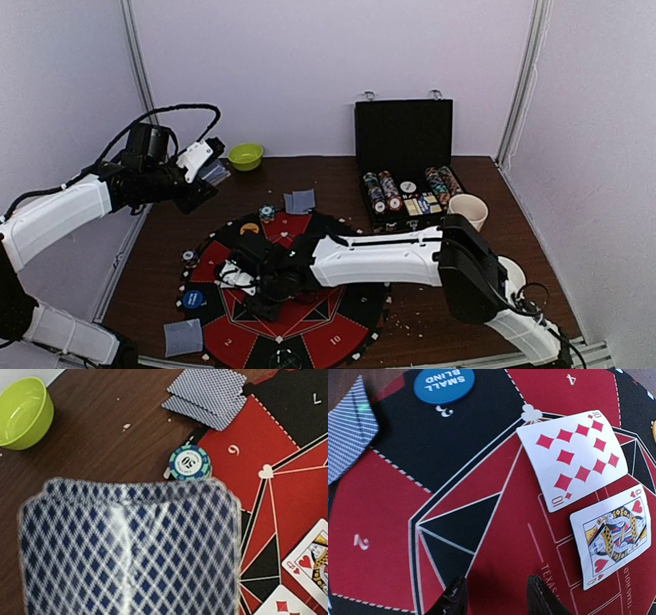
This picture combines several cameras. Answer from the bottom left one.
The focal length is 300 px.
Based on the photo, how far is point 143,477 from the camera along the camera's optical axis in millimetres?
341

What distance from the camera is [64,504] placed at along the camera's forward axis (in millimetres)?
61

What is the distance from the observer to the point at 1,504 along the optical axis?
388mm

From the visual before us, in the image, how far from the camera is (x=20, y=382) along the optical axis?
15.41 inches

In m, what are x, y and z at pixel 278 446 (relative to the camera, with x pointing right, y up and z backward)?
(0.123, 0.047, -0.307)

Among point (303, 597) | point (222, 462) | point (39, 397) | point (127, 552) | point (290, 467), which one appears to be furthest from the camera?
point (39, 397)

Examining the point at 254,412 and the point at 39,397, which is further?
the point at 39,397

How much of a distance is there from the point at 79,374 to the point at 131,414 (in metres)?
0.13

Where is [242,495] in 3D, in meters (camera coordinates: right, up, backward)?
(0.080, -0.004, -0.302)

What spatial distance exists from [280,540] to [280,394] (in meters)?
0.17

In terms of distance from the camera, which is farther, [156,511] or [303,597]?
[303,597]

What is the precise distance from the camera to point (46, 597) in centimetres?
5.8

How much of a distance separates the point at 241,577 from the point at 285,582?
0.141 ft

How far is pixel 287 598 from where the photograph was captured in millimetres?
256

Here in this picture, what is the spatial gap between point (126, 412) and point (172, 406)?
2.55 inches

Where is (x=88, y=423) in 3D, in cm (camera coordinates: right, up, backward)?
(-10.1, 9.1, -38.9)

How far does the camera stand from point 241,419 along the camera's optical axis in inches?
12.91

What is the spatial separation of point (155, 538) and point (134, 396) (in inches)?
13.80

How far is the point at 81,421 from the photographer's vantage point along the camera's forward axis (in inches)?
15.51

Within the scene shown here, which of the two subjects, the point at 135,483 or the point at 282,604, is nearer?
the point at 282,604

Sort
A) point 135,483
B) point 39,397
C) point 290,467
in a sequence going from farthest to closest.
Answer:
point 39,397, point 135,483, point 290,467

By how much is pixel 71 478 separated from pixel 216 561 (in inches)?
13.03

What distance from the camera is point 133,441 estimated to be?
36.1cm
